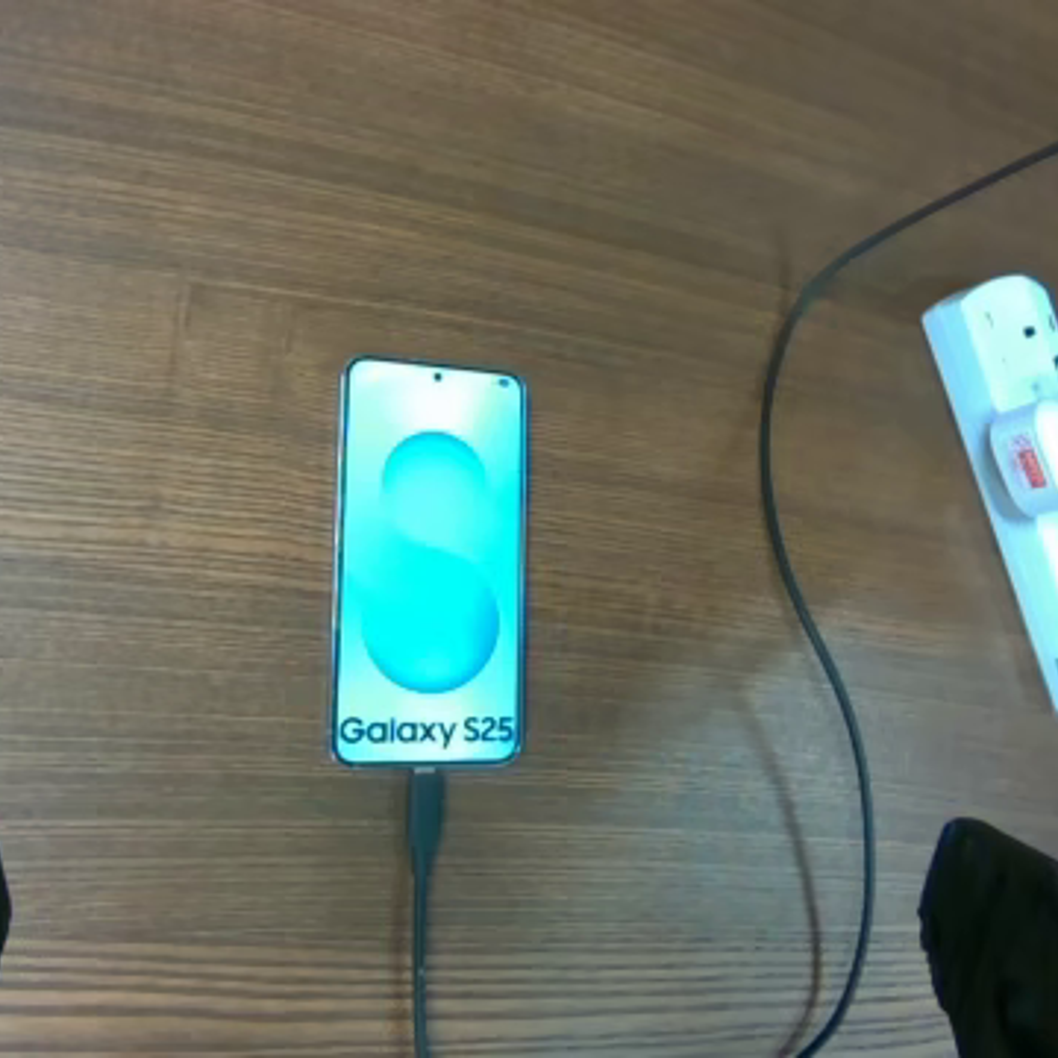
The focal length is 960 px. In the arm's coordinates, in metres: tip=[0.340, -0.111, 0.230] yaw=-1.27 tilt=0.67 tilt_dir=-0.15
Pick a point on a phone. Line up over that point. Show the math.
Phone: at (430, 459)
Where the gripper would land: (232, 723)
Offset right in the picture ≈ 0.065 m
Offset up in the picture ≈ 0.095 m
Picture right, in the arm's axes = (cos(yaw), sin(yaw)) = (cos(-1.27), sin(-1.27)) = (0.296, -0.955)
Picture up, in the arm's axes = (-sin(yaw), cos(yaw)) = (0.955, 0.296)
Move = offset right * picture right + offset up * picture up = 0.065 * (0.296, -0.955) + 0.095 * (0.955, 0.296) = (0.110, -0.034) m
Target = tip + move = (0.340, -0.111) + (0.110, -0.034) = (0.450, -0.145) m
Length of the move = sqrt(0.110^2 + (-0.034)^2) = 0.115 m
Lined up before the move (within 0.02 m)? 0.115 >= 0.02, so no
